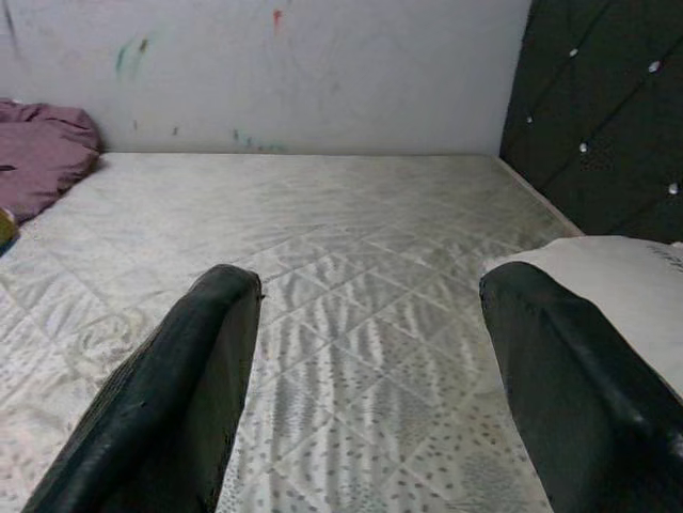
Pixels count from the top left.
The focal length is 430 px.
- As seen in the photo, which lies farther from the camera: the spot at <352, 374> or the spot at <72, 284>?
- The spot at <72, 284>.
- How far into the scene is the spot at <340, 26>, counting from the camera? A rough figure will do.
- 117 cm.
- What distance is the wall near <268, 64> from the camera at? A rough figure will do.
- 121 cm.
